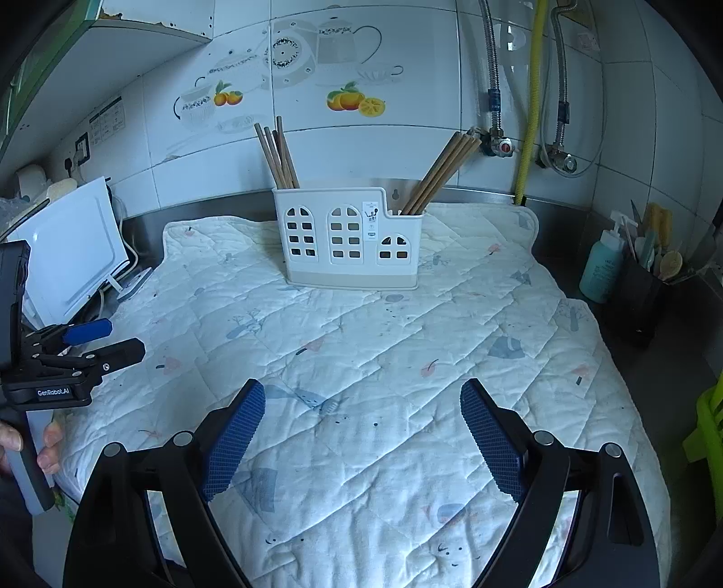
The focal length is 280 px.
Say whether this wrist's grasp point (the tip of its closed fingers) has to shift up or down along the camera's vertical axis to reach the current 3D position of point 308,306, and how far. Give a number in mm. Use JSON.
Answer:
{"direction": "up", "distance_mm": 38}

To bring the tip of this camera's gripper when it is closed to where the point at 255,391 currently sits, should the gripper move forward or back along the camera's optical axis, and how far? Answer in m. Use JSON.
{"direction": "back", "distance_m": 0.030}

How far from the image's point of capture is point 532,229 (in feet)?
1.461

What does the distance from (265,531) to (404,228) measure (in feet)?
1.130

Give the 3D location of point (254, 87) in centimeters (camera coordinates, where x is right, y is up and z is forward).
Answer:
(-19.3, 40.1, 36.1)

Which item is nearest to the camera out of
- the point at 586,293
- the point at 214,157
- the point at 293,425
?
the point at 293,425

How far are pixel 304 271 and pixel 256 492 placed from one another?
29.4 cm

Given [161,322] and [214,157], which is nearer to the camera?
[161,322]

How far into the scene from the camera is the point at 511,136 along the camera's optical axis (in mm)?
381

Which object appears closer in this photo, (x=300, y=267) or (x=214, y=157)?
(x=300, y=267)

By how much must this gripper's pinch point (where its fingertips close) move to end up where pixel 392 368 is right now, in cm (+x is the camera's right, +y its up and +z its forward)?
(3.1, -2.4, 14.0)

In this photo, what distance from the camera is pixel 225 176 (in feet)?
1.542

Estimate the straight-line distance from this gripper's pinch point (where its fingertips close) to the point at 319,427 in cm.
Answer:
11.6

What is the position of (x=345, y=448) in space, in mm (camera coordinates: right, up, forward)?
(-12, -112, 202)

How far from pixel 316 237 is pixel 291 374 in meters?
0.181

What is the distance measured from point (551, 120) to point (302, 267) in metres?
0.518

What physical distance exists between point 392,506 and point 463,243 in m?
0.442

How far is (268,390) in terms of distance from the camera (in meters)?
0.249

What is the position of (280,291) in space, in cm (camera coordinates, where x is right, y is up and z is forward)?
(-11.4, 2.3, 38.8)

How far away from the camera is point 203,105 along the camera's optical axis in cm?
37.3

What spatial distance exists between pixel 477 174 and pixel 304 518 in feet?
1.801

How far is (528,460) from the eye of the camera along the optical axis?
60mm

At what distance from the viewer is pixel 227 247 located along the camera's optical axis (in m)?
0.511

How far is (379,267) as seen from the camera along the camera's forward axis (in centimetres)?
36.7

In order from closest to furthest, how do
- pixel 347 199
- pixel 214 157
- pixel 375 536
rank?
pixel 375 536
pixel 347 199
pixel 214 157

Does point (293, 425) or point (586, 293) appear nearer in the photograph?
point (293, 425)

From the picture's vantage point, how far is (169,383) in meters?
0.249
